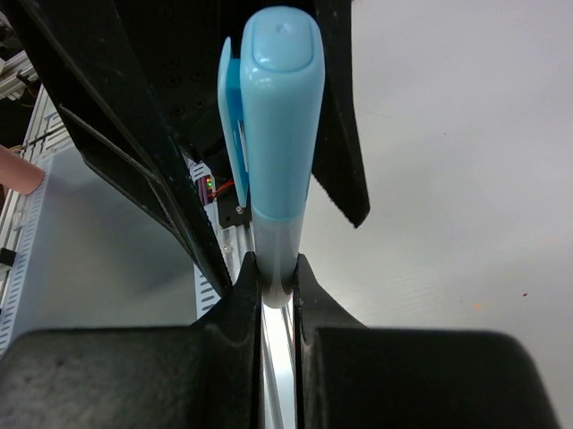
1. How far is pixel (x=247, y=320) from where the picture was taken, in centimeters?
approx. 8 cm
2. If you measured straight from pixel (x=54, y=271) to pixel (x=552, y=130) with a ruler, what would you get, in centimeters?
approx. 72 cm
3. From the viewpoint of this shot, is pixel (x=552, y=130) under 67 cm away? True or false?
true
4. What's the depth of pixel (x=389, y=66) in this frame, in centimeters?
approx. 50 cm
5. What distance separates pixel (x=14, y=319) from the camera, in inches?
approx. 22 in
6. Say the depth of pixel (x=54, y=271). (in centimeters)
approx. 57 cm
